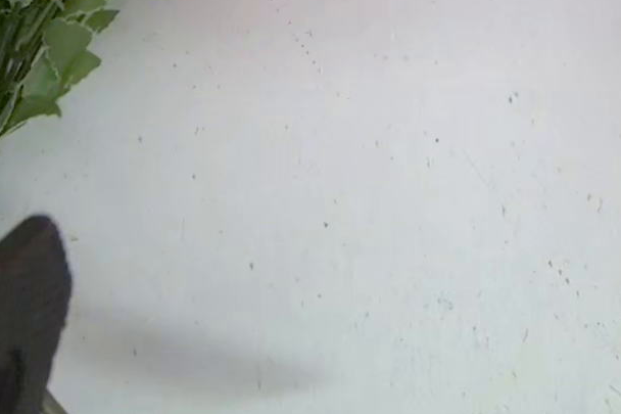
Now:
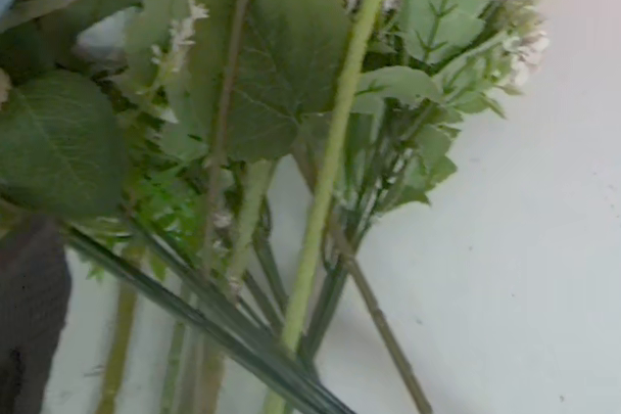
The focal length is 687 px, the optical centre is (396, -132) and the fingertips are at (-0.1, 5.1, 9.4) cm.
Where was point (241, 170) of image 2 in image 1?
out of view
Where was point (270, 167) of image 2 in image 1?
out of view
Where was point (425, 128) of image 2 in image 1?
[52, 23]
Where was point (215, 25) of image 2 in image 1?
out of view
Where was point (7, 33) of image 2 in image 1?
out of view
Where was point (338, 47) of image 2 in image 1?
out of view
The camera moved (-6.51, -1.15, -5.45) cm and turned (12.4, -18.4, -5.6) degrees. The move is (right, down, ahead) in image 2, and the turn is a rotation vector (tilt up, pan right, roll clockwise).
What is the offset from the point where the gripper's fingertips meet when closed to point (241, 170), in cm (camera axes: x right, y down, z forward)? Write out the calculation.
Match in image 1: out of view, so can't triangulate
Depth ≈ 27.4 cm
Right of the camera ≈ -6.2 cm
Down from the camera ≈ 11.3 cm
Offset = (right, down, depth) - fingertips = (-6.2, 11.3, 27.4) - (-0.1, 5.1, 9.4) = (-6.1, 6.2, 18.0) cm
Between the fingers? no
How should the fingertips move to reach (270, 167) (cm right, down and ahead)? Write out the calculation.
Match in image 1: out of view, so can't triangulate
Depth ≈ 27.2 cm
Right of the camera ≈ -5.0 cm
Down from the camera ≈ 11.1 cm
Offset = (right, down, depth) - fingertips = (-5.0, 11.1, 27.2) - (-0.1, 5.1, 9.4) = (-4.9, 6.0, 17.8) cm
Between the fingers? no
